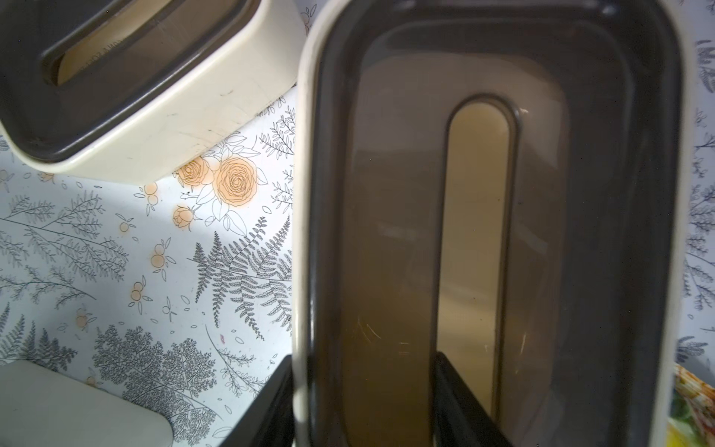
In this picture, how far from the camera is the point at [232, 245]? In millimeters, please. Approximately 218 millimeters.
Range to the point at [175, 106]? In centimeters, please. That's 15.3 centimeters.
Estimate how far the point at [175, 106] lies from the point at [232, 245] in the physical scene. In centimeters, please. Straight line: 10.6 centimeters.
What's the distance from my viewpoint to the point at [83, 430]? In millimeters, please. 194 millimeters or so.
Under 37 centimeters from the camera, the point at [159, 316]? Yes.
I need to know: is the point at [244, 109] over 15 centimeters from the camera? Yes.
